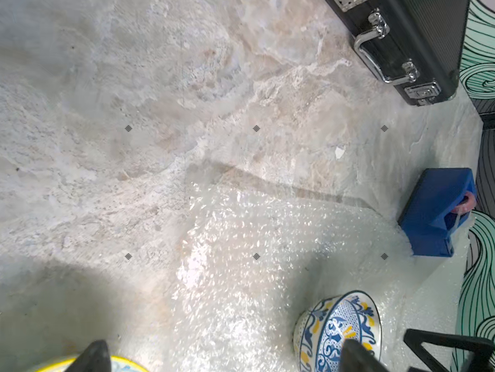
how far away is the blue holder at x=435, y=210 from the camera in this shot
446 mm
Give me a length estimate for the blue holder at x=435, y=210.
158 mm
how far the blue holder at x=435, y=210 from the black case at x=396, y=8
292 mm
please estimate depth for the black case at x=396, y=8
316 mm
